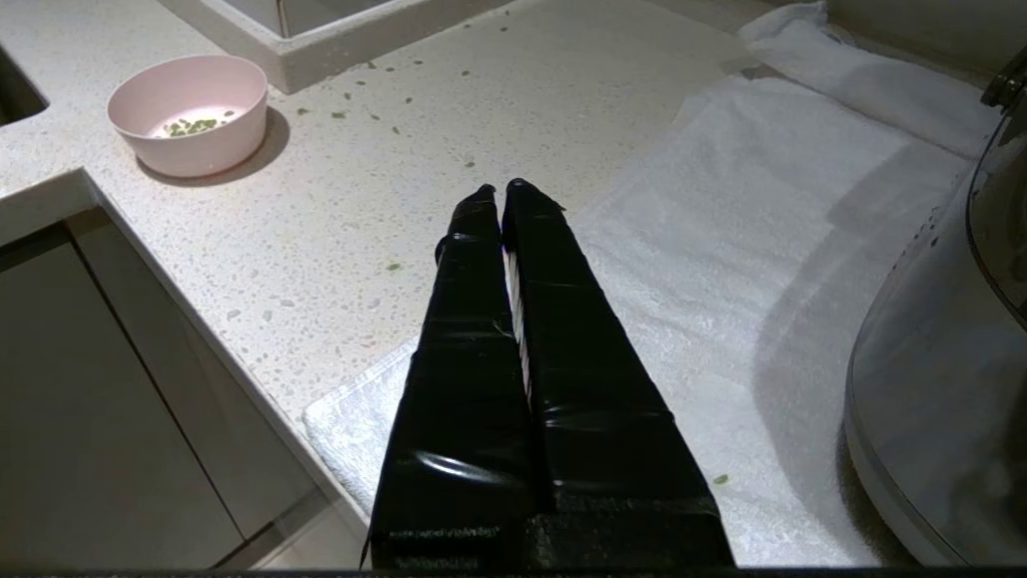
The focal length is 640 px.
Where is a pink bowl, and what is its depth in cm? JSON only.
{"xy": [212, 83], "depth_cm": 55.6}
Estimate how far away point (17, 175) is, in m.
0.499
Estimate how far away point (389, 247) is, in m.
0.443
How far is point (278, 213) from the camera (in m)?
0.470
